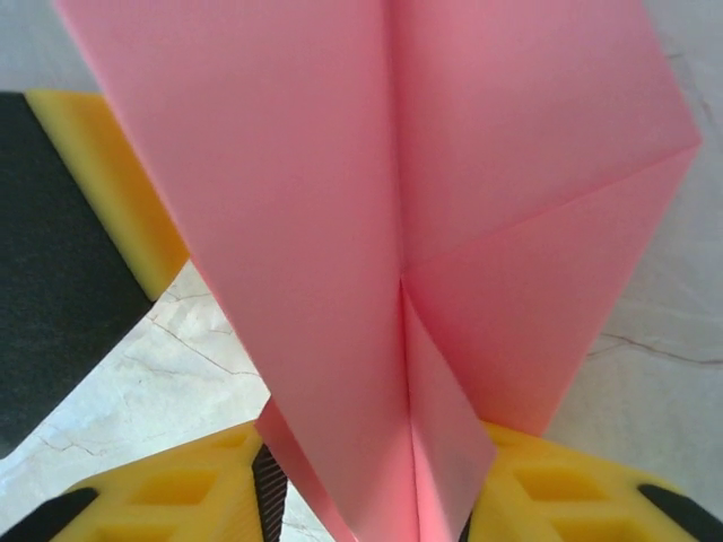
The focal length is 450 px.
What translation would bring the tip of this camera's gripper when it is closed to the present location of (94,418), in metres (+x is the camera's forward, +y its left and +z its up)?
(0.067, 0.097, -0.018)

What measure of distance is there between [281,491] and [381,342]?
0.039 metres

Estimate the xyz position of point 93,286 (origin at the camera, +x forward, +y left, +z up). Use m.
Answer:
(0.070, 0.042, -0.002)

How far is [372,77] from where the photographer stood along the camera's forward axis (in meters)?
0.075

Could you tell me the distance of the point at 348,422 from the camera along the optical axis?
3.23 inches

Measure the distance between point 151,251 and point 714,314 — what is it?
0.305 ft

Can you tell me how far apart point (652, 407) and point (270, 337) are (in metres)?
0.070

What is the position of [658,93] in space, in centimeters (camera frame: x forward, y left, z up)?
(6.7, -4.6, 2.7)

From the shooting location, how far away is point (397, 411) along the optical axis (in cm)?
9.3

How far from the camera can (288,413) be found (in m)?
0.073

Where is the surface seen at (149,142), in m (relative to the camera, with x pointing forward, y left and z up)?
(0.064, 0.030, 0.019)

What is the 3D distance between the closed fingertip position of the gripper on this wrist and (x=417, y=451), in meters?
0.013

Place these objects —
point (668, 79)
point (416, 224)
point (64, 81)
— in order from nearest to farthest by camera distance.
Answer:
1. point (668, 79)
2. point (416, 224)
3. point (64, 81)

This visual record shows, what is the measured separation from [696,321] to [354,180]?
0.062 metres

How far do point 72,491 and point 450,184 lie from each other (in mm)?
78

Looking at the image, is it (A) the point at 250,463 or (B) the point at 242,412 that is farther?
(B) the point at 242,412

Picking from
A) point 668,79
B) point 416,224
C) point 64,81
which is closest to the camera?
point 668,79

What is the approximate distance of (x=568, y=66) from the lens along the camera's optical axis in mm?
70

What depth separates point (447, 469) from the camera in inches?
3.42

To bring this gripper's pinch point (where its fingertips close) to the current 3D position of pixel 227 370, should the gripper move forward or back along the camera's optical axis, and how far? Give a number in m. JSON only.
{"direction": "forward", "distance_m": 0.031}

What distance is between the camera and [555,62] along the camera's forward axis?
7.0 centimetres

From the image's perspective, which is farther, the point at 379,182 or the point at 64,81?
the point at 64,81

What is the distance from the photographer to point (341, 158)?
0.072m

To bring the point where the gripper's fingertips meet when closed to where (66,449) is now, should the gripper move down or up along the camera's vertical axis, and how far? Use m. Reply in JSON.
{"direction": "down", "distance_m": 0.035}

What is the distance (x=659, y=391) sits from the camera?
0.260 ft

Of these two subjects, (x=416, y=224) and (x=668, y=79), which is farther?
(x=416, y=224)
